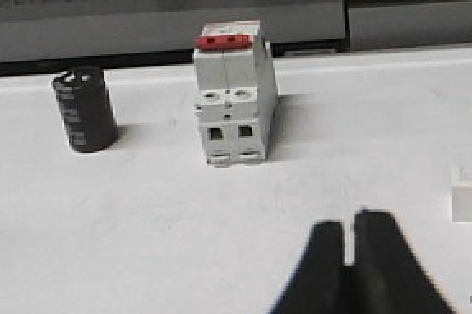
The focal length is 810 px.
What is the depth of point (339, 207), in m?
0.433
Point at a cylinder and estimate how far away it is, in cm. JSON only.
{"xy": [81, 94], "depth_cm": 48.7}
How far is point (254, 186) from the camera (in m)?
0.456
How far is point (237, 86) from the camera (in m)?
0.471
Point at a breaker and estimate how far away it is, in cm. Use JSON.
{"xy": [231, 53], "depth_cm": 46.2}
